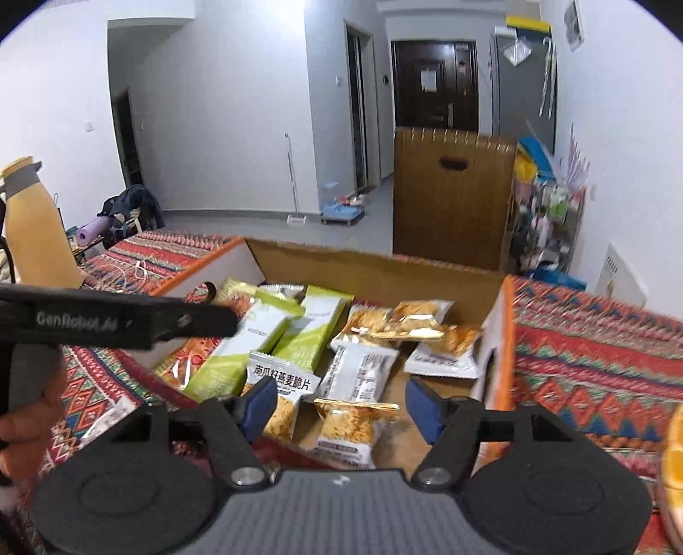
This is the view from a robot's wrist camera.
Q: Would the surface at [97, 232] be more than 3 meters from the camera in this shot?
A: no
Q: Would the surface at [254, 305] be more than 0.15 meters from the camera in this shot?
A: yes
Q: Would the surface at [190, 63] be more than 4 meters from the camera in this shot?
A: no
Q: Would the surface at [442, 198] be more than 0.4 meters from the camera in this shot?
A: yes
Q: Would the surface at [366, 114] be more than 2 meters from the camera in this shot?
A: yes
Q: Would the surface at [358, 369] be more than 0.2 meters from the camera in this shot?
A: yes
